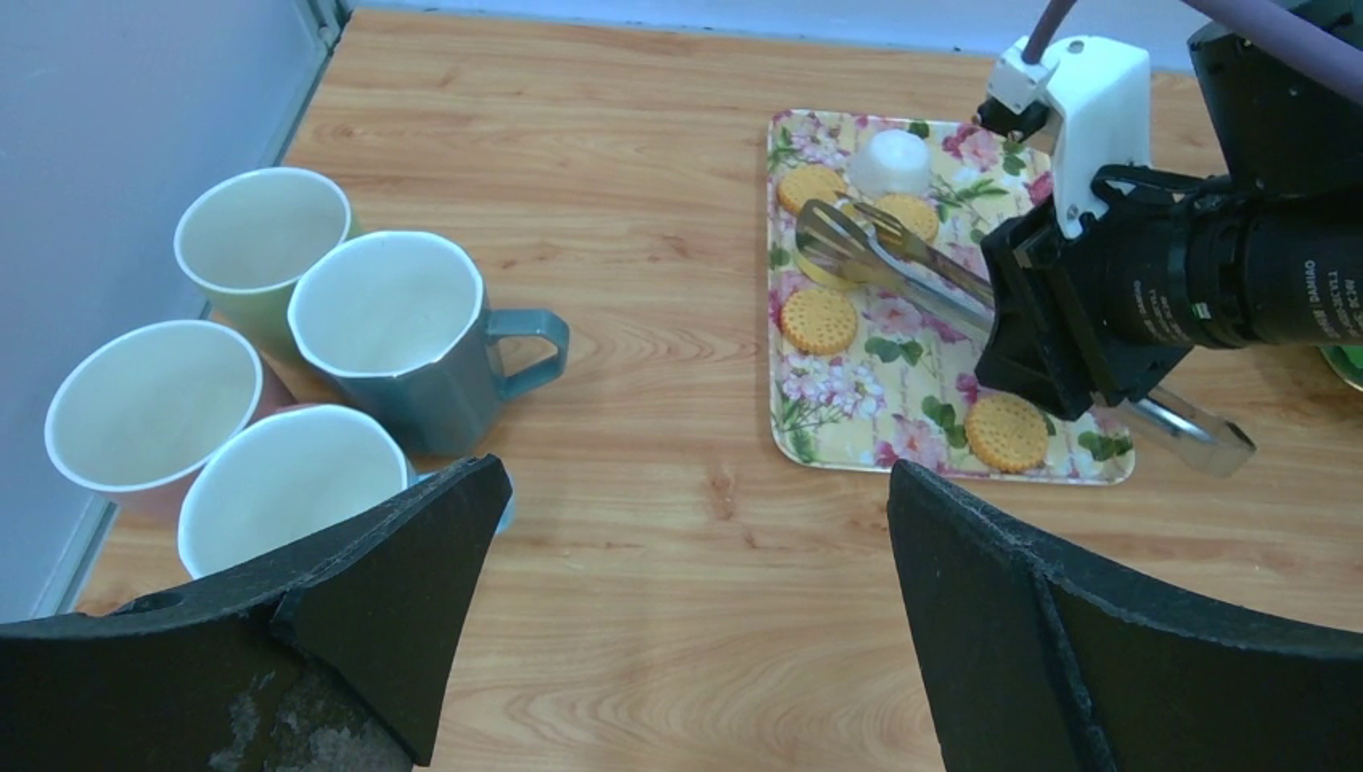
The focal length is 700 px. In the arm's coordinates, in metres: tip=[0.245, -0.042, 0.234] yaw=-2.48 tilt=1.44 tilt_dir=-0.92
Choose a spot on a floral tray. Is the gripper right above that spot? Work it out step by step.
Floral tray: at (873, 402)
Going straight down, the gripper lands at: (671, 666)
Offset right in the picture: about 0.120 m
Offset up in the picture: about 0.151 m
Picture right, in the arm's axes = (cos(yaw), sin(yaw)) = (cos(-2.48), sin(-2.48)) = (-0.789, -0.614)
Picture up, in the arm's axes = (-sin(yaw), cos(yaw)) = (0.614, -0.789)
Move = offset right * picture right + offset up * picture up = 0.120 * (-0.789, -0.614) + 0.151 * (0.614, -0.789) = (-0.002, -0.193) m
Target = tip + move = (0.245, -0.042) + (-0.002, -0.193) = (0.243, -0.235) m
Length of the move = sqrt((-0.002)^2 + (-0.193)^2) = 0.193 m
Lined up (within 0.02 m)? 0.193 >= 0.02, so no
